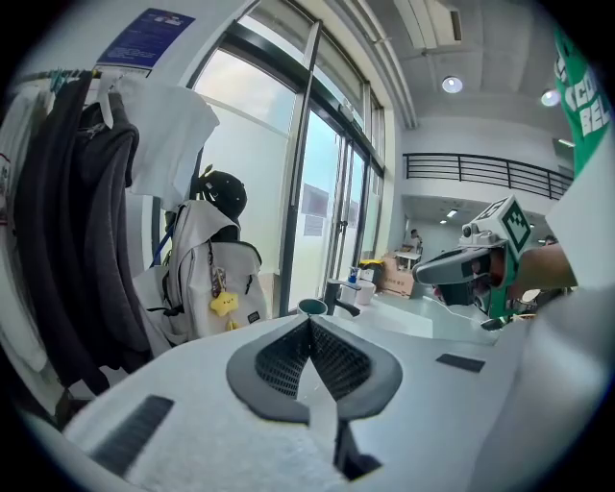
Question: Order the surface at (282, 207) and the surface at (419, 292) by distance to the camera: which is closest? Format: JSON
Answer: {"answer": "surface at (282, 207)"}

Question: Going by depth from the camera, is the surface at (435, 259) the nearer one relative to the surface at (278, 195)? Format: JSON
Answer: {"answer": true}

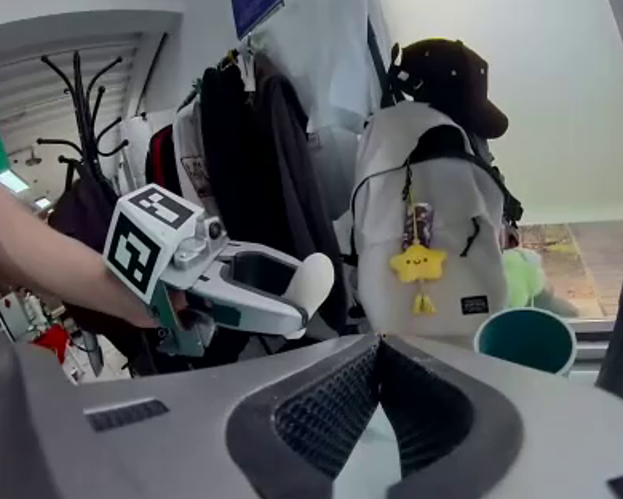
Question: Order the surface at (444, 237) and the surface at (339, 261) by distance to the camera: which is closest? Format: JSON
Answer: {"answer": "surface at (444, 237)"}

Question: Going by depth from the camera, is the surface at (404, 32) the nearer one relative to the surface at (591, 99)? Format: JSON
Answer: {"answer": false}

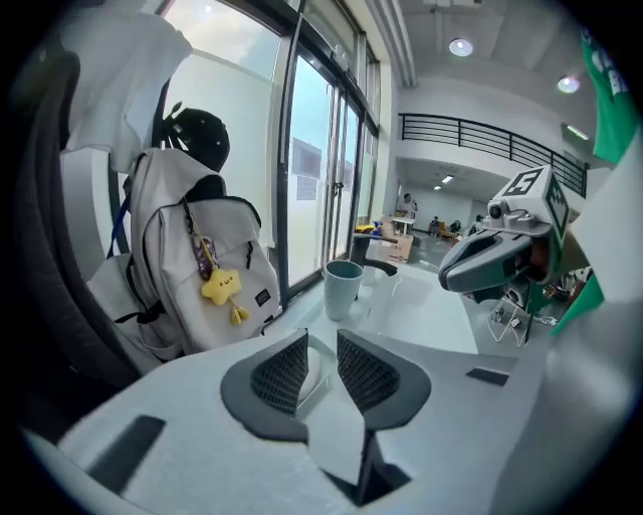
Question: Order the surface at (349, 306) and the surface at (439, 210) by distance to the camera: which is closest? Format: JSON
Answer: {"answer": "surface at (349, 306)"}

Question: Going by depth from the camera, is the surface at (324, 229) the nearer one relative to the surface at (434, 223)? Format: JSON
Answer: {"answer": true}

